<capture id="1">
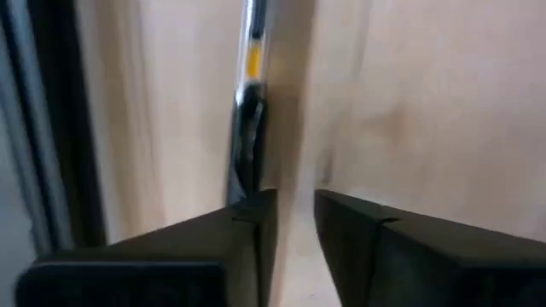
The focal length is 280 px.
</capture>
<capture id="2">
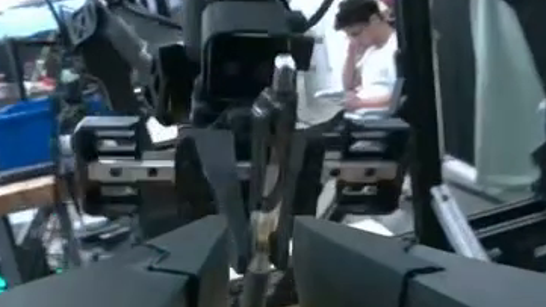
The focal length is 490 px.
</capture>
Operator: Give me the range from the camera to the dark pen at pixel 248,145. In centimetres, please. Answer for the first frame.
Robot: Approximately 10.4 cm.
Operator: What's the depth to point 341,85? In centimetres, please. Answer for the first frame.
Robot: It's 9.4 cm away.
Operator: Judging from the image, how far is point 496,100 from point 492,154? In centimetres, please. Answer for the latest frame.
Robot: I'd say 31.0 cm.
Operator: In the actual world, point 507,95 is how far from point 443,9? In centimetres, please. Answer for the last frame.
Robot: Estimated: 71.4 cm.
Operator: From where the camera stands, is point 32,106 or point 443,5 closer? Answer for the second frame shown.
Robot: That would be point 32,106.
